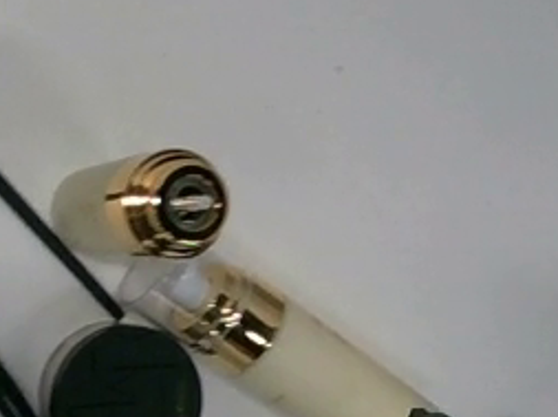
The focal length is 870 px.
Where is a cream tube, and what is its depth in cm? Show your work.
Pixel: (217, 307)
Opposite edges: (255, 396), (310, 313)
Apparent size = √((310 − 255)² + (396 − 313)²) = 100 px
True size ≈ 4.1 cm
Depth = focal length × true size ÷ apparent size = 870 × 4.1 ÷ 100 = 35.7 cm
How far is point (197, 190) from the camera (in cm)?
27.0
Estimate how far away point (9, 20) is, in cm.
33.6
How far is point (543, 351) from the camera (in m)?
0.47
